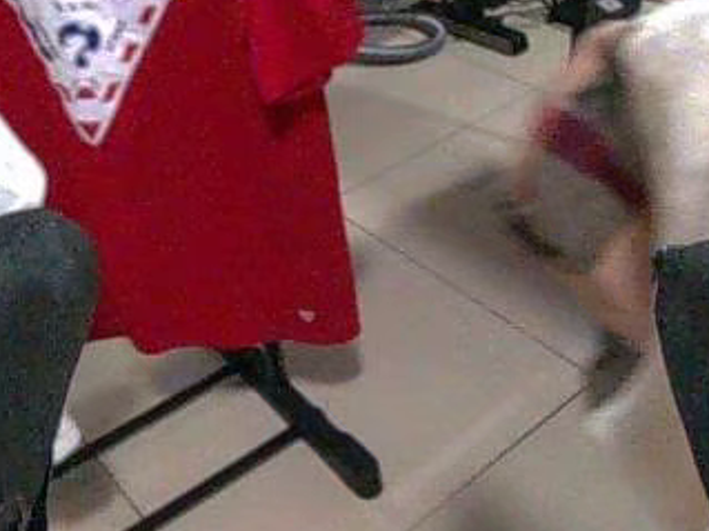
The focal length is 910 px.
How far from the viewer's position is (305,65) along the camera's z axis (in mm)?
752

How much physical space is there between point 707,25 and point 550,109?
8.8cm

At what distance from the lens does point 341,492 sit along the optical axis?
108.7 cm

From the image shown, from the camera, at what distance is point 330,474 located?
110.6 cm

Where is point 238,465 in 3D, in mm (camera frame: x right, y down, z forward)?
(-139, 240, 1112)

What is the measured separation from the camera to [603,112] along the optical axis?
0.350 meters

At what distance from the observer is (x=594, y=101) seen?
35.3 centimetres

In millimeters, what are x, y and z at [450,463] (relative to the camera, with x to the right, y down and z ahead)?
(114, 234, 1113)

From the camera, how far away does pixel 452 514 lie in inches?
41.74

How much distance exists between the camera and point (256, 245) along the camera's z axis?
91.6cm

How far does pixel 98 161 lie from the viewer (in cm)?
84.0

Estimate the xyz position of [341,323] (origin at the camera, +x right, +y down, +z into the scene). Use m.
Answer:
(-0.014, 0.061, 0.991)

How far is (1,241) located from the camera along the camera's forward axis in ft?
0.281
